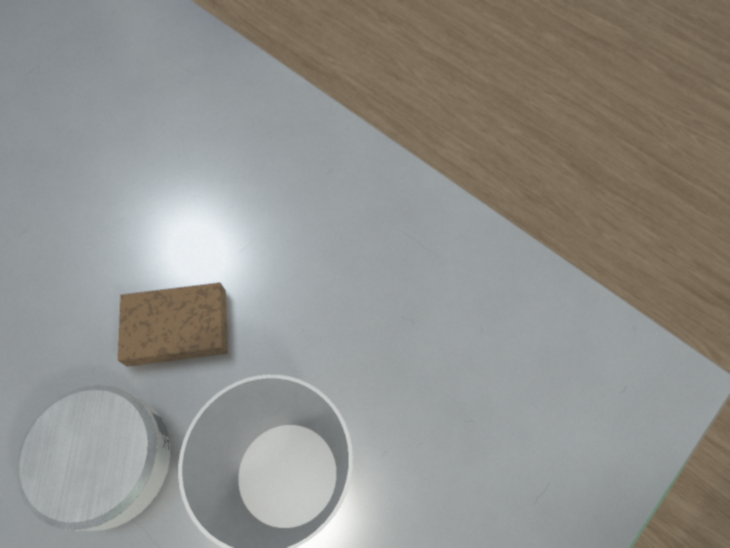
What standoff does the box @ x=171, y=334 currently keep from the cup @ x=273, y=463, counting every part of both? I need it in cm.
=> ~5.6 cm.
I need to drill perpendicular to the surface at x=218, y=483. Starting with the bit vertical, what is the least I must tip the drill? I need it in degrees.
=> ~79°.
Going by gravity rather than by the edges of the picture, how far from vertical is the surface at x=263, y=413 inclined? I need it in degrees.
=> ~11°.
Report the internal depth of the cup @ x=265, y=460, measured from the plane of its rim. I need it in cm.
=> ~7.5 cm.
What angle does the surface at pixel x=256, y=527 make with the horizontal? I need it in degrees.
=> ~78°.
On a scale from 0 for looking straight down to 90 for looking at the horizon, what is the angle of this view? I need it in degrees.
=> ~23°.
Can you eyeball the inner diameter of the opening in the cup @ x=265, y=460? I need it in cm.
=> ~8.7 cm.
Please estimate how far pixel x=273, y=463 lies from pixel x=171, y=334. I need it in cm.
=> ~11.0 cm.
